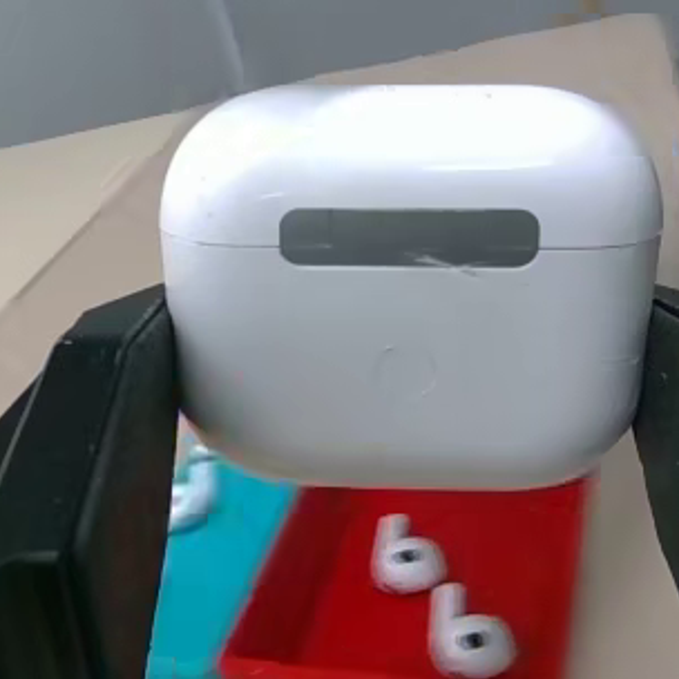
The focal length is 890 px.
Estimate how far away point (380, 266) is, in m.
0.086
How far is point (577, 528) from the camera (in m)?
0.243
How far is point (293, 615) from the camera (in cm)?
23.4
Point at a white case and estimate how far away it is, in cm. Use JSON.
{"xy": [445, 340], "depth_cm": 8.8}
